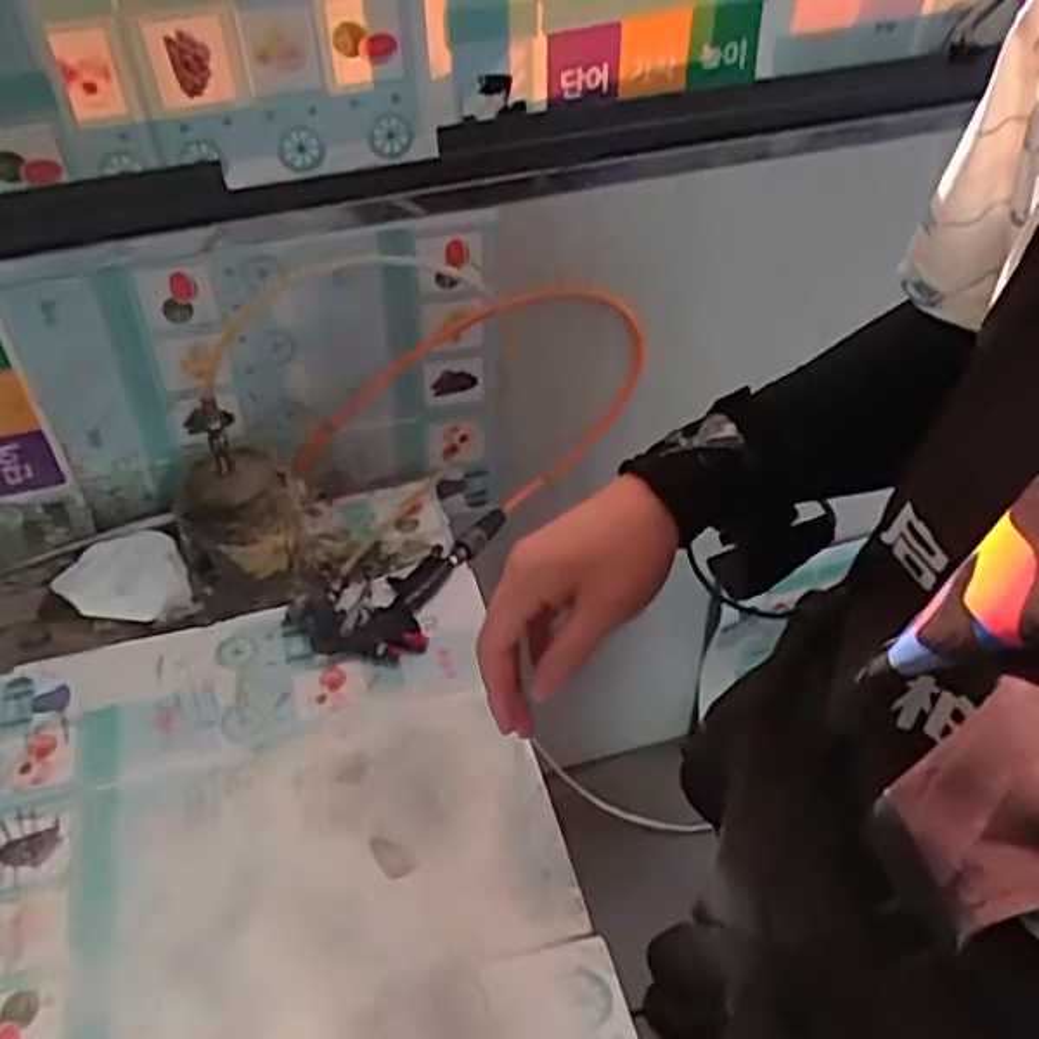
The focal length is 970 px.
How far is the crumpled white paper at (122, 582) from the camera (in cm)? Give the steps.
Edge pixels: (50, 585), (190, 585)
Actual span ≈ 14.4 cm
Span in the image = 190 - 50 = 140 px
Distance from the camera = focal length × actual span / span in the image = 970 × 14.4 / 140 = 99.8 cm
